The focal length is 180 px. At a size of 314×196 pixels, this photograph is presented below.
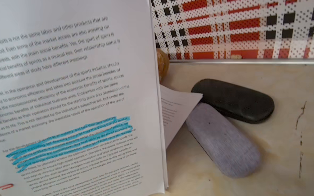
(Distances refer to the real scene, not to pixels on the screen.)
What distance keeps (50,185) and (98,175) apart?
6.1 centimetres

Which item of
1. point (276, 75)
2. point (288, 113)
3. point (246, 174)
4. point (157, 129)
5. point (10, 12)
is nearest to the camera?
point (10, 12)

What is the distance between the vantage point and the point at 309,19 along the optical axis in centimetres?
43.7

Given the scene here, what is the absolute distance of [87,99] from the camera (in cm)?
17.4

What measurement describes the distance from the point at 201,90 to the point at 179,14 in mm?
252

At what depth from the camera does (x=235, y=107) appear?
365mm

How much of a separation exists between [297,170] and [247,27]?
0.34 metres

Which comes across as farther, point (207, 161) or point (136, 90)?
point (207, 161)

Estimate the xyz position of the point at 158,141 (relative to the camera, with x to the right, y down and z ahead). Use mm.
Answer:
(1, 55, 237)

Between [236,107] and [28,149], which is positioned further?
[236,107]

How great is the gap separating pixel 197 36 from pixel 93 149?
0.48 m

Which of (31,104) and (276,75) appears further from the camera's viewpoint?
(276,75)

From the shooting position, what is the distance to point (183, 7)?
1.787ft

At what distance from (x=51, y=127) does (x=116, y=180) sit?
12.0 cm

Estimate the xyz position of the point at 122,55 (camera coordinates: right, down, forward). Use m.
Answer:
(-0.033, -0.037, 0.169)

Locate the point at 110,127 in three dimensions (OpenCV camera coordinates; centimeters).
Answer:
(-5.4, 3.1, 19.8)

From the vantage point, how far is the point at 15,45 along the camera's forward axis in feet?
0.44

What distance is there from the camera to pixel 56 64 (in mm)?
152

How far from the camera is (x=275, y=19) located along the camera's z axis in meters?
0.47

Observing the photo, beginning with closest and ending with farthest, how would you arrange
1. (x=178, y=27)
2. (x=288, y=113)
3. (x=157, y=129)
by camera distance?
(x=157, y=129), (x=288, y=113), (x=178, y=27)

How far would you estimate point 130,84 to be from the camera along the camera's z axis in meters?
0.19

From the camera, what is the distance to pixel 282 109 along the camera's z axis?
0.37m

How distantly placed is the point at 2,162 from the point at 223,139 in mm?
316
